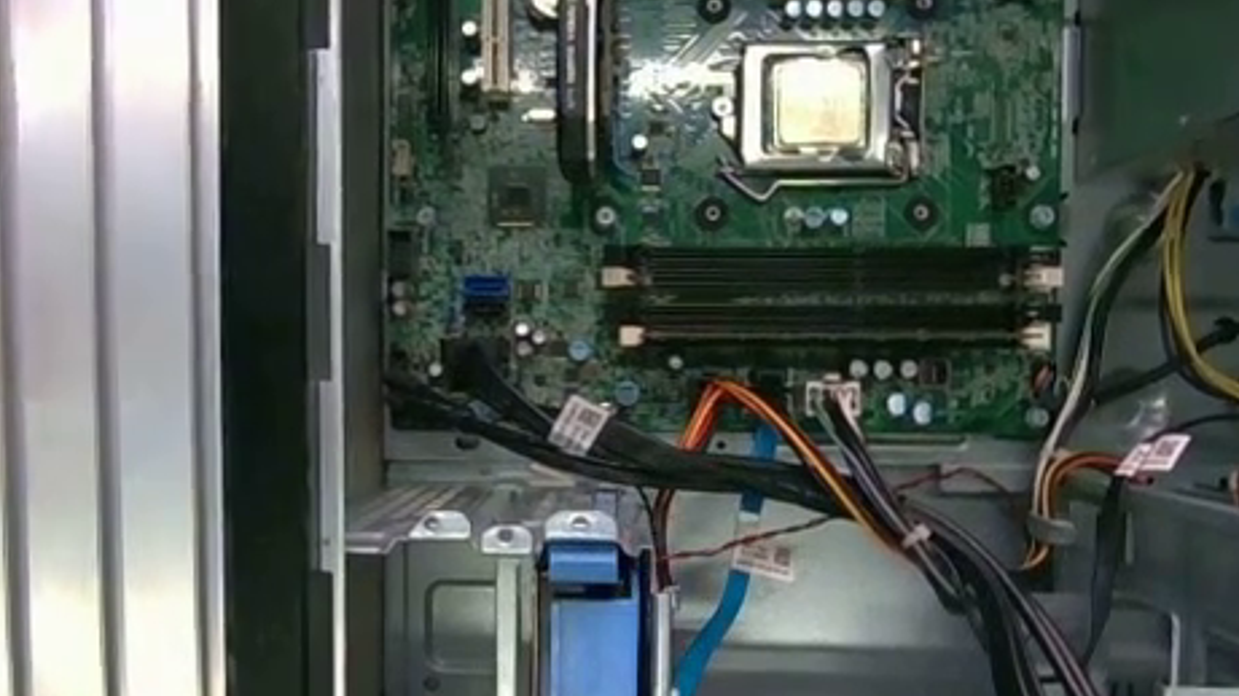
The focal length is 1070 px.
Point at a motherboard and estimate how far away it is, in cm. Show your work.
Location: (727, 12)
Endpoints: (391, 92), (1060, 100)
Apparent size = sqrt((1060 - 391)^2 + (100 - 92)^2) = 669 px
Actual size: about 24.4 cm
Depth = focal length * actual size / apparent size = 1070 * 24.4 / 669 = 39.0 cm
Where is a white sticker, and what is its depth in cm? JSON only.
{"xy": [579, 428], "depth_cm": 32.8}
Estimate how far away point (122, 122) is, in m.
0.424
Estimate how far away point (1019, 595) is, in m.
0.325
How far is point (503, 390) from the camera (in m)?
0.341
